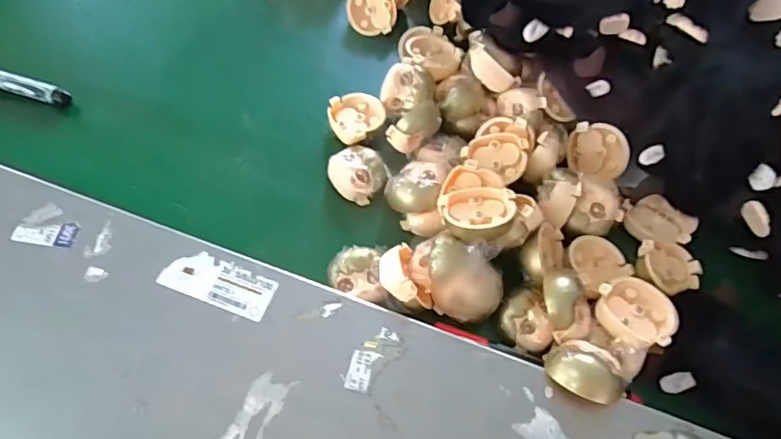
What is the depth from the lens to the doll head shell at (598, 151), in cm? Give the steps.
Opposite edges: (566, 151), (630, 151)
Physical span across the line of sight ≈ 5.3 cm
Span in the image = 630 − 566 = 64 px
Focal length ≈ 520 px
Depth = focal length × physical span ÷ span in the image = 520 × 5.3 ÷ 64 = 43.1 cm
